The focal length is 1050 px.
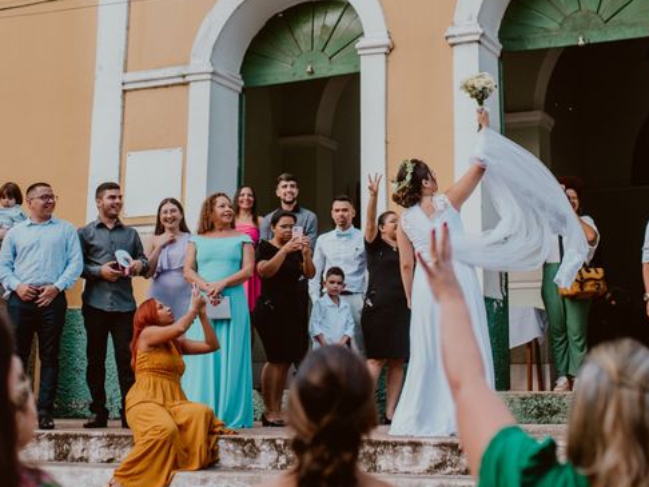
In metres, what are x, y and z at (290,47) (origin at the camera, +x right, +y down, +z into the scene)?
(-0.37, -2.10, 11.19)

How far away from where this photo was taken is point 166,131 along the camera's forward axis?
10872 mm

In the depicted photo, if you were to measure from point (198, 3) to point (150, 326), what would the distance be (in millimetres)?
5005

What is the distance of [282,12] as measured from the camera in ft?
36.8

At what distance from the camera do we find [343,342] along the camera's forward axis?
8.72 meters

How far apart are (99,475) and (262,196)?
683 centimetres

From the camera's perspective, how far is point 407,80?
9.79m

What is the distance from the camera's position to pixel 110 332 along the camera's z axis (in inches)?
353

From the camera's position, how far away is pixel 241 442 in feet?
22.9

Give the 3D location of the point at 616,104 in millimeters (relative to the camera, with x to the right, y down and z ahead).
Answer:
(4253, -2024, 15067)

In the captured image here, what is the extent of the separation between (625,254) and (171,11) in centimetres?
747

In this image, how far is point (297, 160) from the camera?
46.9 feet

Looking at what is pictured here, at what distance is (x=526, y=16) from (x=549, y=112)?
379 cm

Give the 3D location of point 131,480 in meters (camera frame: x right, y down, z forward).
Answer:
(-1.20, 1.47, 6.58)

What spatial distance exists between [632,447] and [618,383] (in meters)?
0.12

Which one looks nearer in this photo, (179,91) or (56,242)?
(56,242)

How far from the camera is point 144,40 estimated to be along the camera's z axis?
1110 cm

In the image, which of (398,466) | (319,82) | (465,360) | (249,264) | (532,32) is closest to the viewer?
(465,360)

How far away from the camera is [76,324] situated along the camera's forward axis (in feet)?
35.1

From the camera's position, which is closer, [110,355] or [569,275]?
[569,275]

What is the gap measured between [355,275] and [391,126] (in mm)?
1639

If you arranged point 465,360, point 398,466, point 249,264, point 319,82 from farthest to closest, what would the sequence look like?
1. point 319,82
2. point 249,264
3. point 398,466
4. point 465,360

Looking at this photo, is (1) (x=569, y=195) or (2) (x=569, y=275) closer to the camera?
(2) (x=569, y=275)
